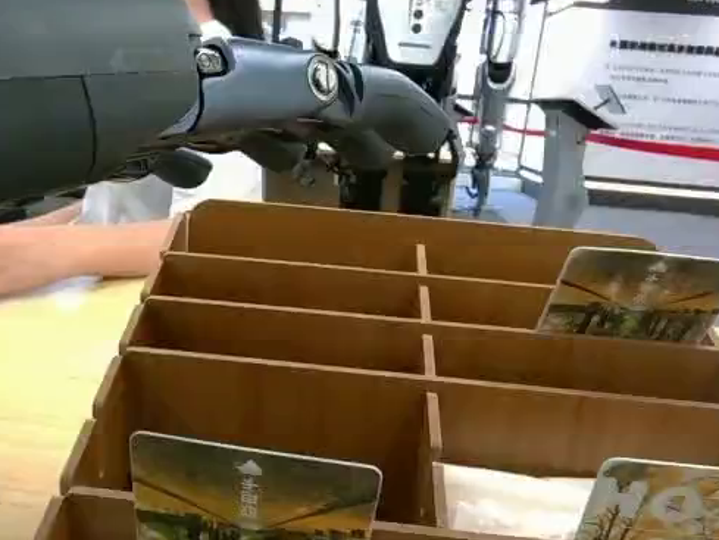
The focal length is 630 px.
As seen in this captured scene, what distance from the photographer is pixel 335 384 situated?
0.18 meters

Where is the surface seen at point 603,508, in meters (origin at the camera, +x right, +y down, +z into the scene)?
(0.046, 0.046, 0.124)

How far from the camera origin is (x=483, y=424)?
183mm

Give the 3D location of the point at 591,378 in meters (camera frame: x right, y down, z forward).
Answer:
(0.071, 0.034, 0.201)

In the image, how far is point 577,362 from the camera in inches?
7.85

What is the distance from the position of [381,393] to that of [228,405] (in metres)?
0.04

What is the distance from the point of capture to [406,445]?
186 millimetres

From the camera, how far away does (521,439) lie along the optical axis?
0.607 feet

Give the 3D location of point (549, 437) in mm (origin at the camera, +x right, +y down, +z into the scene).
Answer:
(54, 48, 185)

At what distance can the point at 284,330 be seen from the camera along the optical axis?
198mm

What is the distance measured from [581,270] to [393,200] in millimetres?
1856

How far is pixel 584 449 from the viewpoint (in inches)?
7.32

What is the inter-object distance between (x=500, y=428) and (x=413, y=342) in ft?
0.12

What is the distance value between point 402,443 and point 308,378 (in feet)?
0.11

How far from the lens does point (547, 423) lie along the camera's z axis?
0.18 meters

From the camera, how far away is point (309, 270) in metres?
0.21

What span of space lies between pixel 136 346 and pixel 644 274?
149 mm
